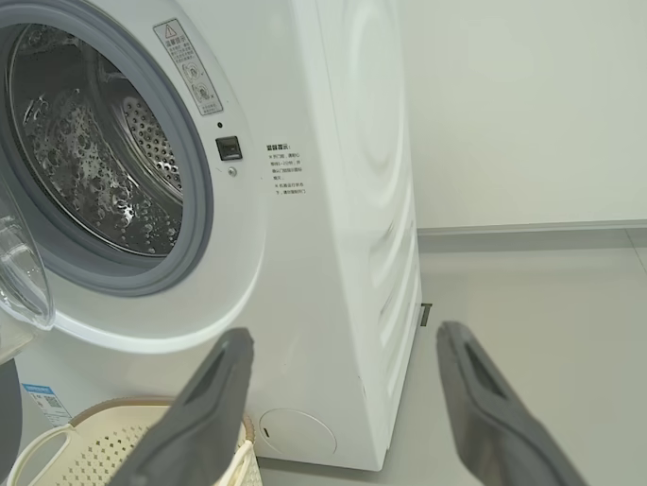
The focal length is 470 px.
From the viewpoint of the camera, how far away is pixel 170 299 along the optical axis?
1.921ft

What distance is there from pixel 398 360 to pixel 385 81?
0.396 meters

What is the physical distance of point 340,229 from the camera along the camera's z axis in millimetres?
454

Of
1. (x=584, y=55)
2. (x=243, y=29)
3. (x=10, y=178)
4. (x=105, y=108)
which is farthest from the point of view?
(x=584, y=55)

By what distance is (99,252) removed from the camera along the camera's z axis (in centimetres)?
61.4

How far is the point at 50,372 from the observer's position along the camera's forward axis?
71.3 centimetres

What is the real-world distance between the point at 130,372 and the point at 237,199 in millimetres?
336

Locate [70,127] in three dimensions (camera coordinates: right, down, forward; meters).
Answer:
(-0.334, -0.152, 0.643)

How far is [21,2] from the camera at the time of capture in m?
0.447

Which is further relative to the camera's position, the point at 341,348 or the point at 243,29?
the point at 341,348

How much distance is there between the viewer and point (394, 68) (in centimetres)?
65.8

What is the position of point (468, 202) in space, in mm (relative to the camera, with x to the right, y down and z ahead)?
(333, -91, 1074)

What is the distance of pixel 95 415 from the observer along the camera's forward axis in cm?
66.1

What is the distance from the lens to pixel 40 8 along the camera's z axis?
43.9 cm

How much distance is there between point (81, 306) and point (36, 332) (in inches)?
8.80

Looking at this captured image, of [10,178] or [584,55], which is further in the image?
[584,55]

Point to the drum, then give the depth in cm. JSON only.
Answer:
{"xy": [102, 158], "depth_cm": 65.7}

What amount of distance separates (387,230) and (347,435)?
272mm
